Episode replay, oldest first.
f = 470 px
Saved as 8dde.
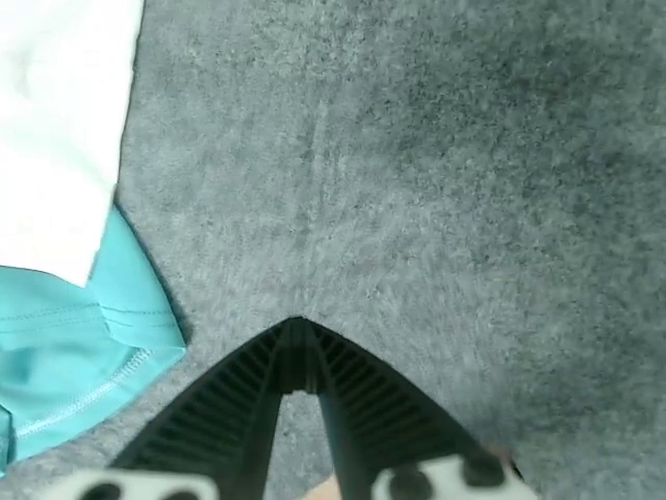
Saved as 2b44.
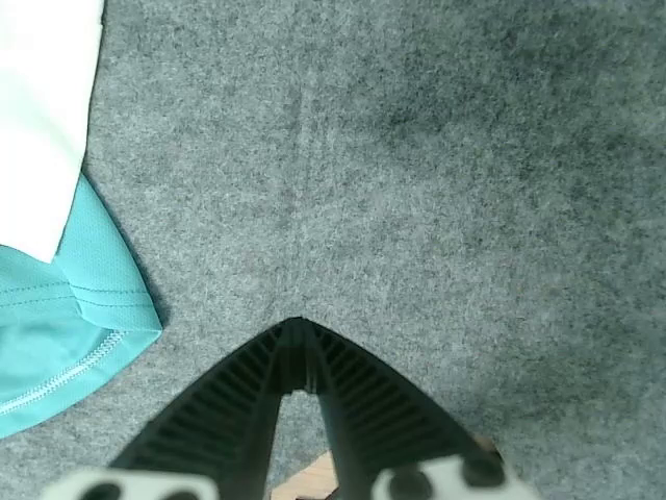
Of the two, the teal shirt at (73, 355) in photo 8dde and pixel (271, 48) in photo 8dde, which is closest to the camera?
Pixel (271, 48) in photo 8dde.
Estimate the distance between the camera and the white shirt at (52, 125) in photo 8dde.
0.203 m.
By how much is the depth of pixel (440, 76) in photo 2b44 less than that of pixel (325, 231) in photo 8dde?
0.031 m.
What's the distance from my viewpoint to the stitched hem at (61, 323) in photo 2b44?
0.225 m.
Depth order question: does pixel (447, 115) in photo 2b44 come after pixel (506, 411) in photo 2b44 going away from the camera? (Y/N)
N.
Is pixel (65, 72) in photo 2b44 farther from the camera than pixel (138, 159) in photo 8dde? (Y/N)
N.
